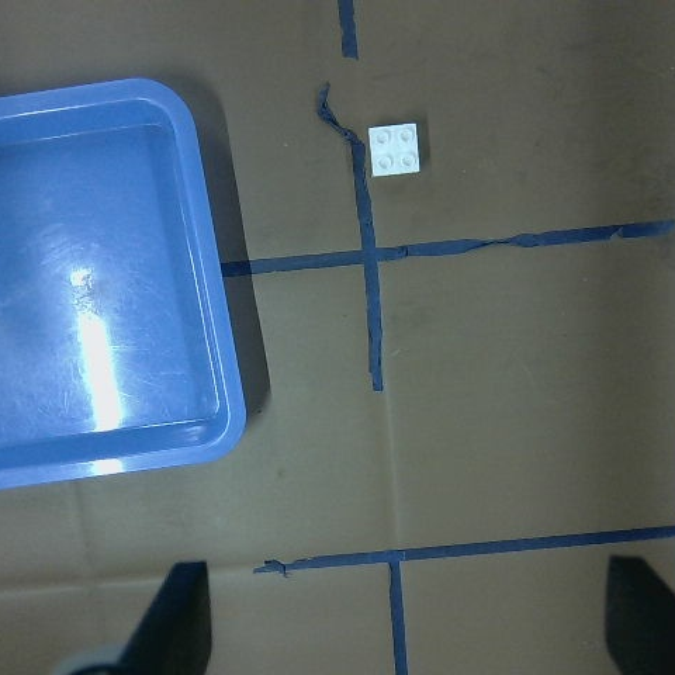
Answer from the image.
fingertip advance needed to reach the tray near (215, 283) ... 11.3in.
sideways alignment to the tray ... Left: 4.2in.
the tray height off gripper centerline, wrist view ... Up: 2.7in.
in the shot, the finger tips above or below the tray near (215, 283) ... Below.
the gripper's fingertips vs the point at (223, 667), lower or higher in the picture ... Higher.
